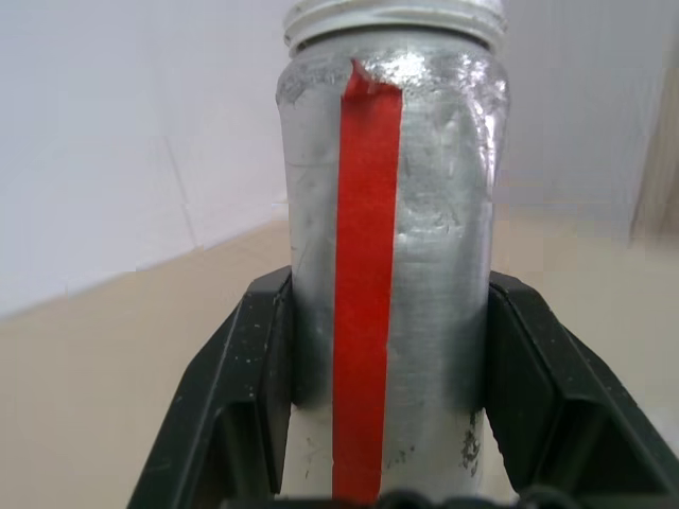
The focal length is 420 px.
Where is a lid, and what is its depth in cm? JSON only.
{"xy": [312, 18], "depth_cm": 6.8}
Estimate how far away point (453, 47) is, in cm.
6.5
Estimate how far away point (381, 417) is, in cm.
7.4
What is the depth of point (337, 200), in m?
0.068
